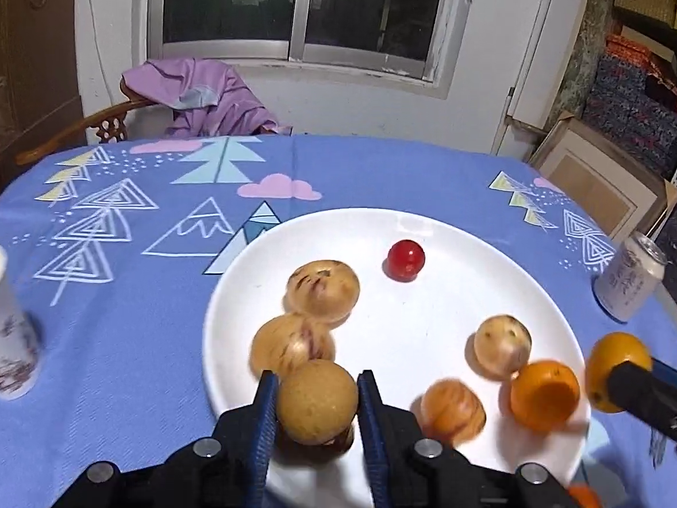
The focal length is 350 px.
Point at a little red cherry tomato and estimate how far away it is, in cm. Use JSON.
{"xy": [406, 260], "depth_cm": 26.1}
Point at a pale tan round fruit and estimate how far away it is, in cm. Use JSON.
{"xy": [322, 291], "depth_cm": 21.1}
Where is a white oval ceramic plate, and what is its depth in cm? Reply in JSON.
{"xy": [408, 332], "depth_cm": 24.0}
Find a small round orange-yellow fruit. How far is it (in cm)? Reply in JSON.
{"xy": [616, 347], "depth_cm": 11.5}
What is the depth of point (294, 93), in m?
1.117
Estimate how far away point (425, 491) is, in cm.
6.6
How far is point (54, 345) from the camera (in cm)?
19.8
